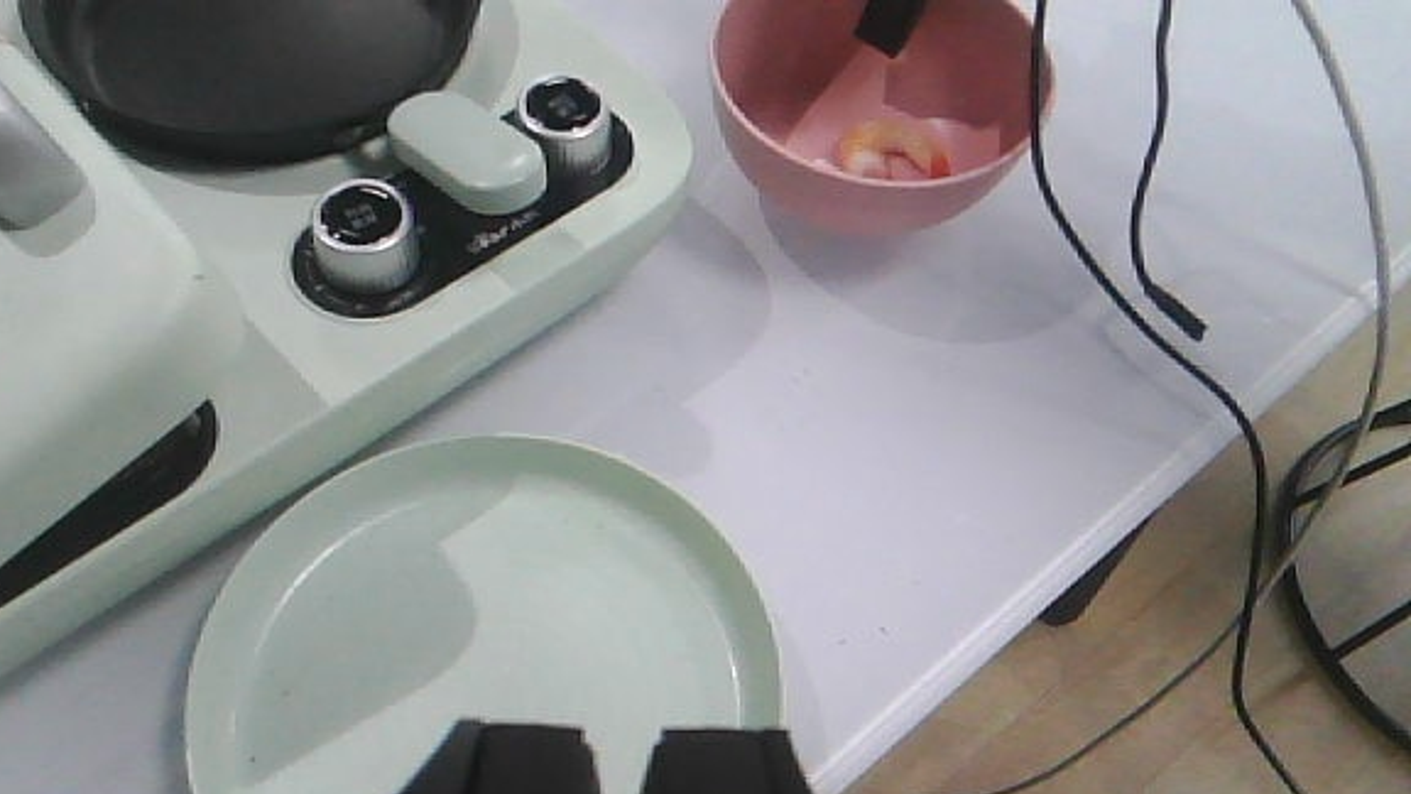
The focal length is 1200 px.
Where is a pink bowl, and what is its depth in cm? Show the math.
Pixel: (799, 79)
Edge pixels: (718, 117), (1027, 117)
Span in pixels = 1027 − 718 = 309 px
True span ≈ 12.7 cm
Depth = focal length × true span / span in pixels = 1200 × 12.7 / 309 = 49.3 cm
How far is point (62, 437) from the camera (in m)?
0.305
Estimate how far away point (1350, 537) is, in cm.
140.4
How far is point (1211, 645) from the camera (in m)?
1.306
